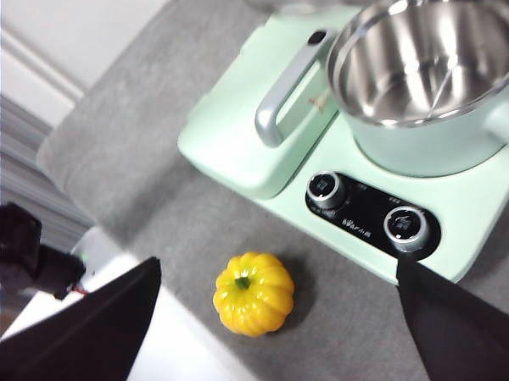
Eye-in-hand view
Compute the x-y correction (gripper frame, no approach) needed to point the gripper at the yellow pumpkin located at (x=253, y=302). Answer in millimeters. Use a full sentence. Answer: Aligning the claw with the yellow pumpkin located at (x=253, y=302) in the tool frame takes 24 millimeters left and 171 millimeters down.
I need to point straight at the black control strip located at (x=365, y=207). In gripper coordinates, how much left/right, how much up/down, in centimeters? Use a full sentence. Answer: To line the gripper up with the black control strip located at (x=365, y=207) in its own frame, it should move 7.9 centimeters right and 8.2 centimeters down.
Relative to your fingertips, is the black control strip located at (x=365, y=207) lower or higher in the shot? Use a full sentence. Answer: In the shot, the black control strip located at (x=365, y=207) appears higher than the fingertips.
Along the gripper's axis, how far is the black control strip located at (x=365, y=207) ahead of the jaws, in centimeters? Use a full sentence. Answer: Measured along the approach axis, the fingertips are short of the black control strip located at (x=365, y=207) by 21.3 centimeters.
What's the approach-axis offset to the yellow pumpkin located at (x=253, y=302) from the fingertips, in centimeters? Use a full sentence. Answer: For the fingertips to be even with the yellow pumpkin located at (x=253, y=302), the arm must advance 19.1 centimeters.
